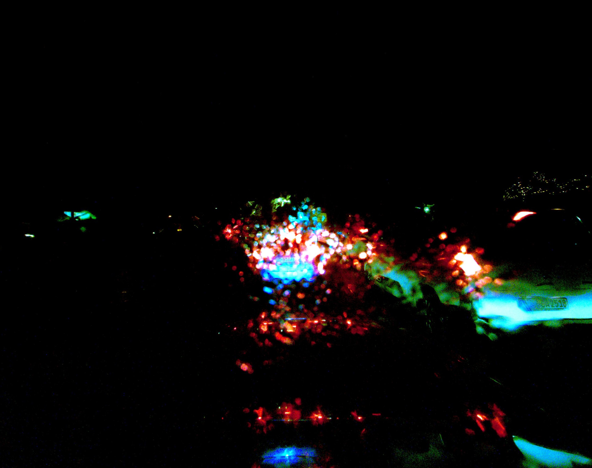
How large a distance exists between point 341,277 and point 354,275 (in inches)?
23.0

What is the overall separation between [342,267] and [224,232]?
25.2 metres

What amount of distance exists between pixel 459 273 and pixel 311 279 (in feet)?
11.4

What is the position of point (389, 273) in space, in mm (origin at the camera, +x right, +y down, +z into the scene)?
(1872, 851, 4643)

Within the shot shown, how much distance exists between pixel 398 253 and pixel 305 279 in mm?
2387

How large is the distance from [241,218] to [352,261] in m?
56.7

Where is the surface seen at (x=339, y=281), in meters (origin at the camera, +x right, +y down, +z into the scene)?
(1.28, 1.54, 7.16)

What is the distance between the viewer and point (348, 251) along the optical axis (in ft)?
32.4

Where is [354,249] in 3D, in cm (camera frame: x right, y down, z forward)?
(241, 74, 989)

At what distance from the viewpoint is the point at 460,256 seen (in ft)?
8.91

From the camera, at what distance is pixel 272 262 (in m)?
5.73

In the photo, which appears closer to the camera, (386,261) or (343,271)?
(386,261)

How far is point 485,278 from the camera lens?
2.61m

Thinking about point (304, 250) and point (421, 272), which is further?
point (304, 250)

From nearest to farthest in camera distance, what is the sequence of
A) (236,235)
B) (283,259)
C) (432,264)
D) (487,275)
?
(487,275) < (432,264) < (283,259) < (236,235)

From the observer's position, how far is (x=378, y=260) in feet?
17.6

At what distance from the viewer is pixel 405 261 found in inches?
156

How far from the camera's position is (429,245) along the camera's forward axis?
320cm

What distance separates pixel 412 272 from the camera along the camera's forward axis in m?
3.68

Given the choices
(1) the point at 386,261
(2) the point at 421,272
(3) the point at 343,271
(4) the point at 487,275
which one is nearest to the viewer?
(4) the point at 487,275

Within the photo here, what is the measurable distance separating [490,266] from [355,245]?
7.28m

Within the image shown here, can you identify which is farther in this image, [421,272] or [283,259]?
[283,259]

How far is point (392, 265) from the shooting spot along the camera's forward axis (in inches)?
177
